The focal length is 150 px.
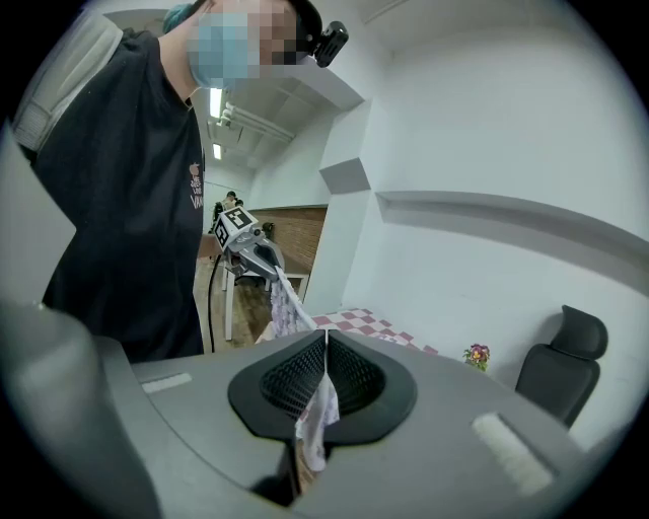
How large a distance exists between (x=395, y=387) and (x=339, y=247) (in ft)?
3.116

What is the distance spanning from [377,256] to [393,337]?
0.500 metres

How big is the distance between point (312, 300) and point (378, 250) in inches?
23.82

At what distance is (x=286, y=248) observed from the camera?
2445 mm

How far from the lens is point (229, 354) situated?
6.1cm

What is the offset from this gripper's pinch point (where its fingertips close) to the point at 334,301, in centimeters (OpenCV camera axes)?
(5.7, 24.3, 85.9)

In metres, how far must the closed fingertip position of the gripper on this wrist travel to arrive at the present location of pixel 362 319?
0.727

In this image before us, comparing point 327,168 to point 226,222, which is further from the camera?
point 327,168

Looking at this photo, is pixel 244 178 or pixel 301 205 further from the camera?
pixel 244 178

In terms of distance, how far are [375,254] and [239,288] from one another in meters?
2.582

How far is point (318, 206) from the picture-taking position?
5.849 feet

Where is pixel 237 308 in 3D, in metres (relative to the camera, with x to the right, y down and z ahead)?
(-1.267, 0.755, 1.947)

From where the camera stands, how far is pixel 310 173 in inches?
77.28

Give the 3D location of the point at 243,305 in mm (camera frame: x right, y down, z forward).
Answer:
(-1237, 745, 2072)

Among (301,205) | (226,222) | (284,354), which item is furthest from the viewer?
(301,205)

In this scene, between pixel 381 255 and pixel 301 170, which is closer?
pixel 381 255

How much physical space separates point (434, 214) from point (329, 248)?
2.248 feet

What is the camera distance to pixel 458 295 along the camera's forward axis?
0.588 m

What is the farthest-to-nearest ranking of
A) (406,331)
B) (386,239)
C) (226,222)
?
1. (386,239)
2. (406,331)
3. (226,222)

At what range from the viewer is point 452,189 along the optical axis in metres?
0.531

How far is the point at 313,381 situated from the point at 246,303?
248.1cm

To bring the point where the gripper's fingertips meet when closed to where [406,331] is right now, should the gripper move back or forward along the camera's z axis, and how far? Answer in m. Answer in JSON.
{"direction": "forward", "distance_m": 0.589}

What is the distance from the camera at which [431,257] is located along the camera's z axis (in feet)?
2.342

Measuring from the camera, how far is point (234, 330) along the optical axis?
1.509 metres

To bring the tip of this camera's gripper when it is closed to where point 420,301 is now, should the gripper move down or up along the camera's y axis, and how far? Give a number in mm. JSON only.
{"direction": "down", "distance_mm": 193}

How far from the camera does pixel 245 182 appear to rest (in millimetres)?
4618

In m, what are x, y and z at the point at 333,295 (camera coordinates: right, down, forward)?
(0.044, 0.259, 0.979)
